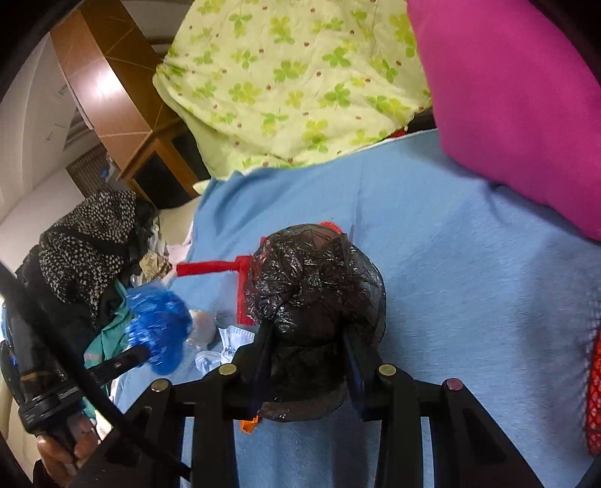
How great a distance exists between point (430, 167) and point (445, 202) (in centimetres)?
13.5

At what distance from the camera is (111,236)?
2.152 ft

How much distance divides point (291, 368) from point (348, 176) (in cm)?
44.3

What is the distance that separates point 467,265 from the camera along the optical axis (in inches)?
7.47

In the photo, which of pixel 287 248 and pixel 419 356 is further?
pixel 419 356

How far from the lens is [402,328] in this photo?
0.188 metres

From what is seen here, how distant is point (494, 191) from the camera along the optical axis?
0.227 m

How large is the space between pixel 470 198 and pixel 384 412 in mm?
286

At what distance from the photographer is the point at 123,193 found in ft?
2.608

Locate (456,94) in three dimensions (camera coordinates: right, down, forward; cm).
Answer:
(19.7, -22.1, 18.7)

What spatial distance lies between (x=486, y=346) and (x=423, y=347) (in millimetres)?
58

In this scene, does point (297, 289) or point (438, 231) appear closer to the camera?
point (297, 289)

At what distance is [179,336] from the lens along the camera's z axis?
0.219 meters

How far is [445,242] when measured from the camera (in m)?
0.217

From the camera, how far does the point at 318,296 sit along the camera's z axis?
0.114m

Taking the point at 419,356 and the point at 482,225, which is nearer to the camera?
the point at 419,356

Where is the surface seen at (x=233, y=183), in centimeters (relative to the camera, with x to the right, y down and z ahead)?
(-19.8, -22.7, 59.7)

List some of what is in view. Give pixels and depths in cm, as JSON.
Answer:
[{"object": "crumpled black plastic bag", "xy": [316, 285], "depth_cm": 11.6}]
